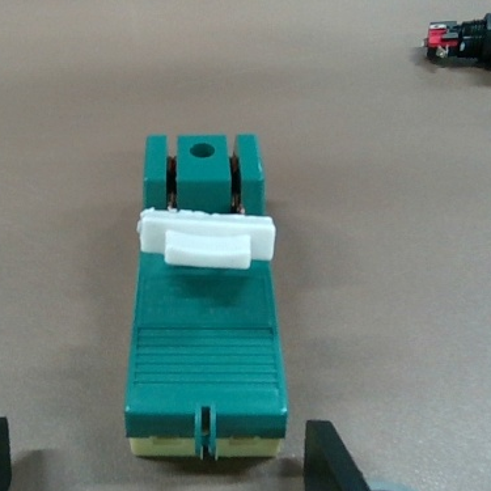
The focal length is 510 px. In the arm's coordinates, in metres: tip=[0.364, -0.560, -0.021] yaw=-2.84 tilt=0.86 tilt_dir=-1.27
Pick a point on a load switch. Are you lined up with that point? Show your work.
Load switch: at (204, 330)
Spot straight below the gripper: (156, 448)
Error right in the image ≈ 0.016 m
Error up in the image ≈ 0.017 m
Image right, in the arm's axes = (cos(yaw), sin(yaw)) = (cos(-2.84), sin(-2.84)) = (-0.955, -0.297)
Image up, in the arm's axes = (-sin(yaw), cos(yaw)) = (0.297, -0.955)
Move = error right × image right + error up × image up = 0.016 × (-0.955, -0.297) + 0.017 × (0.297, -0.955) = (-0.010, -0.021) m
Goal = tip + move = (0.364, -0.560) + (-0.010, -0.021) = (0.354, -0.581) m
Length of the move = √((-0.010)² + (-0.021)²) = 0.023 m
Lined up (within 0.02 m)? 0.023 ≥ 0.02, so no
